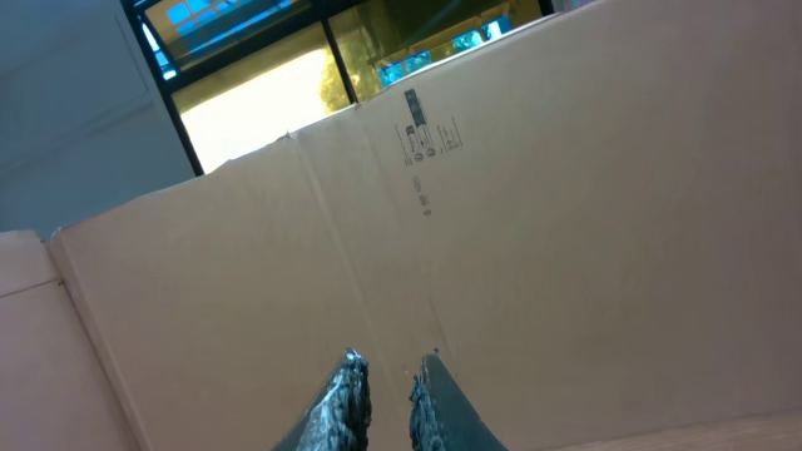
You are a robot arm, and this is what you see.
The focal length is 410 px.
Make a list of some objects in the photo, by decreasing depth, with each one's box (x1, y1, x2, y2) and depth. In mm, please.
black framed window: [123, 0, 553, 174]; 2748 mm
brown cardboard sheet: [0, 232, 137, 451]; 962 mm
brown cardboard sheet: [51, 0, 802, 451]; 699 mm

